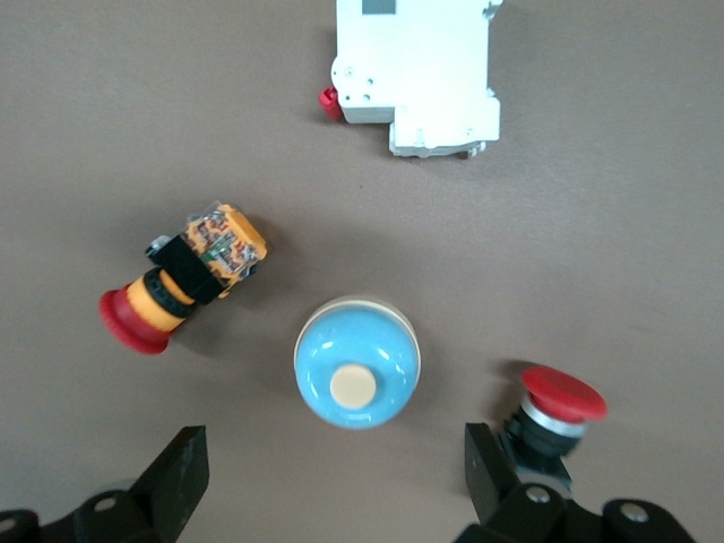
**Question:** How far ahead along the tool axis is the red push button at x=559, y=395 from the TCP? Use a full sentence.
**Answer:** For the fingertips to be even with the red push button at x=559, y=395, the arm must advance 2.9 centimetres.

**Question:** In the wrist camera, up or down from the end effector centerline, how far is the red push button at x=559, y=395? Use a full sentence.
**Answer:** Aligning the fingers with the red push button at x=559, y=395, as seen in the wrist camera, takes a vertical move of 0.2 centimetres up.

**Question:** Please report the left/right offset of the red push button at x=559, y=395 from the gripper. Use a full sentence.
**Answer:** Centering the tool tip on the red push button at x=559, y=395 calls for a sideways translation of 9.8 centimetres right.

